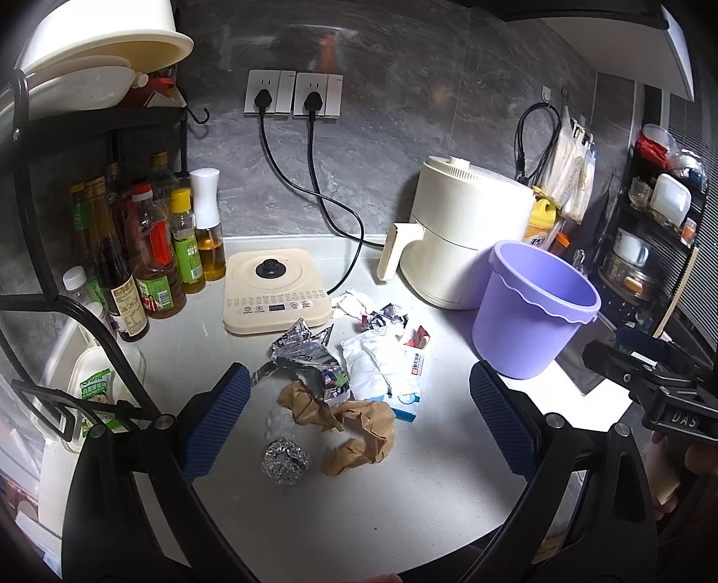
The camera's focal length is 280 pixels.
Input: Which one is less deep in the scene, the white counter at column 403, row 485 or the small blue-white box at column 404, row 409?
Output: The white counter.
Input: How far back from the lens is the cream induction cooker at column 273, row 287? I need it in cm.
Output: 44.8 centimeters.
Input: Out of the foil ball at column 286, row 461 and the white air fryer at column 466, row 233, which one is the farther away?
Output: The white air fryer.
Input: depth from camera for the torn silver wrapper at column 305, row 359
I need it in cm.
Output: 28.7 centimeters.
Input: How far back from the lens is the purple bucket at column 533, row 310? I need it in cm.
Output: 29.9 centimeters.
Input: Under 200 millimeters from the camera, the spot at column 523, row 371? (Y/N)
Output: N.
